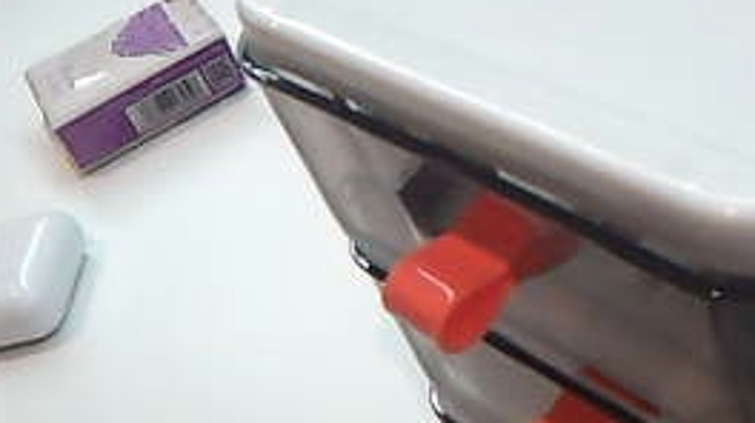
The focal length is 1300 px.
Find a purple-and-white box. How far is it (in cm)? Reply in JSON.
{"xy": [150, 72], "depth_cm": 49.9}
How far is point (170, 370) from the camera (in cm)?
41.1
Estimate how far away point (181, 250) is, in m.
0.46
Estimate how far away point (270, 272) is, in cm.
43.0
